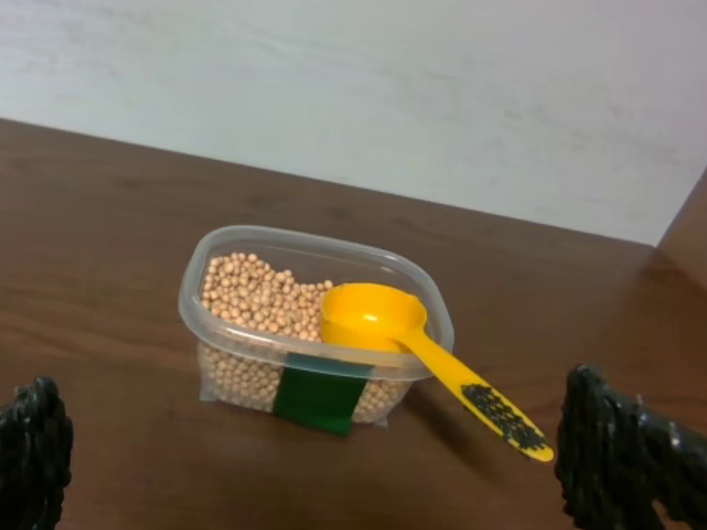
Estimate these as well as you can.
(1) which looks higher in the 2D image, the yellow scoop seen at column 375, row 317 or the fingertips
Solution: The yellow scoop seen at column 375, row 317.
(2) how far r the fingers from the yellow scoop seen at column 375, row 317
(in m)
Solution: 0.200 metres.
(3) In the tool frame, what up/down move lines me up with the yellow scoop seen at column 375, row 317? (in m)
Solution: Down by 0.084 metres.
